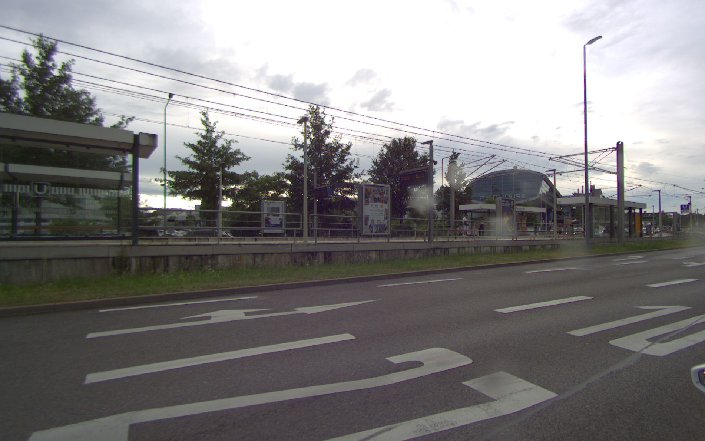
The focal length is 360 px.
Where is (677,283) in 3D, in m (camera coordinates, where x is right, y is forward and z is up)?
(8.65, 9.63, -1.62)

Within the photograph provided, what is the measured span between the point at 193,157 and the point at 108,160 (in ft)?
29.2

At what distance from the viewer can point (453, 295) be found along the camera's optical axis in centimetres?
770

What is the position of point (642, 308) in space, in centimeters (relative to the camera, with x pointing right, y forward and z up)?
(542, 677, -157)

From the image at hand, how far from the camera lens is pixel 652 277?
10809 mm

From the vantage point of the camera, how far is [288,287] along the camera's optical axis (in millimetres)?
8615

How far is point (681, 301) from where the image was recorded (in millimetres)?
7373

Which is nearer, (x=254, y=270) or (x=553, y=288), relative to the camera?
(x=553, y=288)

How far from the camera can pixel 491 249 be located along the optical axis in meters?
17.8

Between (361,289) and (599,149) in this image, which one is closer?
(361,289)

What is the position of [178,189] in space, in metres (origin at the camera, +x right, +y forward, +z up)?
(-15.34, 32.26, 2.59)

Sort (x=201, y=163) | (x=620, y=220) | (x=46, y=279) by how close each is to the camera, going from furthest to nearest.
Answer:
1. (x=201, y=163)
2. (x=620, y=220)
3. (x=46, y=279)

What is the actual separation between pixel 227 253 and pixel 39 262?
4042 millimetres

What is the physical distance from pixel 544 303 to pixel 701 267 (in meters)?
11.2

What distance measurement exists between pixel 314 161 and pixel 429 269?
92.9 ft

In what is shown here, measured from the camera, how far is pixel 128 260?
9034mm

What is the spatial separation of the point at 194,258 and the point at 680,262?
62.7 ft

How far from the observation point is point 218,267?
10001 mm

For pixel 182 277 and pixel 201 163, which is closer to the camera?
pixel 182 277

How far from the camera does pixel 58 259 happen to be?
27.1 ft

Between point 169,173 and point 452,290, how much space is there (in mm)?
28712

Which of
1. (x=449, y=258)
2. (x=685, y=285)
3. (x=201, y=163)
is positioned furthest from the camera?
(x=201, y=163)

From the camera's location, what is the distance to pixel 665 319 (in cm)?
603
